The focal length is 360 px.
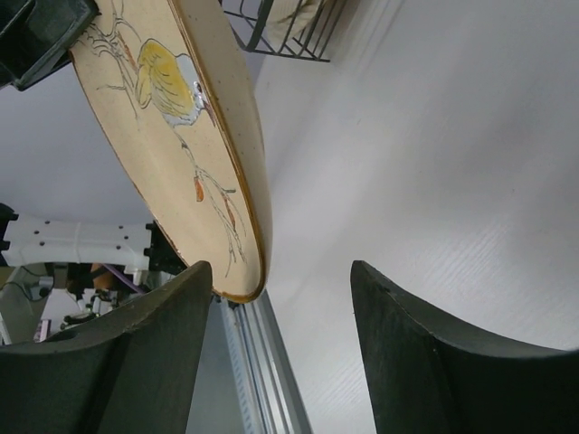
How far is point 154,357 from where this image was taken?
8.3 cm

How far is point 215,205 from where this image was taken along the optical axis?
0.552ft

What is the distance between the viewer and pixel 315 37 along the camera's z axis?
0.49m

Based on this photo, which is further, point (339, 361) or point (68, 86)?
point (68, 86)

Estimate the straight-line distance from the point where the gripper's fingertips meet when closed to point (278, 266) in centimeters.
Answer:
35.4

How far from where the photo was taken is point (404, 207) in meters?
0.30

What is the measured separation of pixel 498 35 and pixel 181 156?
23.5cm

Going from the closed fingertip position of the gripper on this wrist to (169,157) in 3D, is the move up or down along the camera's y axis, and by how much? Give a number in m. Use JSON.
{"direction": "up", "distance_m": 0.054}

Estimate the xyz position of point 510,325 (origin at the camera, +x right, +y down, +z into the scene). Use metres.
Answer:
(0.135, 0.064, 0.214)

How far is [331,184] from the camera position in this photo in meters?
0.41

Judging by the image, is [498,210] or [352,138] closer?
[498,210]

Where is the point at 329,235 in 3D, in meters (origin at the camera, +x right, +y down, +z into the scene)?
(0.045, 0.017, 0.399)

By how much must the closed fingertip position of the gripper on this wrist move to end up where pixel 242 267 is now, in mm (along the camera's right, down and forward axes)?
(-16, 0, 5)

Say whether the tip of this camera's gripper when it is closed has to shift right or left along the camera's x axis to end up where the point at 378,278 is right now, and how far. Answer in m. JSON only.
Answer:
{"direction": "right", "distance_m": 0.034}

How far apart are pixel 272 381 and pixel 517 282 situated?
0.35m

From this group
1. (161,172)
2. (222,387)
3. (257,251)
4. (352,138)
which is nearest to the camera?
(257,251)

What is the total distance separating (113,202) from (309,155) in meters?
0.62

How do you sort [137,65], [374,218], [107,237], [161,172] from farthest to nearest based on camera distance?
[107,237], [374,218], [161,172], [137,65]

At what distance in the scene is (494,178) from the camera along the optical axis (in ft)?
0.78

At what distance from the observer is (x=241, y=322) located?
587 millimetres

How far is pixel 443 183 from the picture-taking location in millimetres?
272

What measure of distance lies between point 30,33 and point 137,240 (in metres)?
0.39

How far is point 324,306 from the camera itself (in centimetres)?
38.9

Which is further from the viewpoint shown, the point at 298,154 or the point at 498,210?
the point at 298,154

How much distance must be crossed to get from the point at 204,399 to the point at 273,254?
382 mm

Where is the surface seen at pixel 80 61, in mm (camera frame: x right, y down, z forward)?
(-128, -97, 215)

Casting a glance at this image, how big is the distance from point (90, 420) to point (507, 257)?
0.24 m
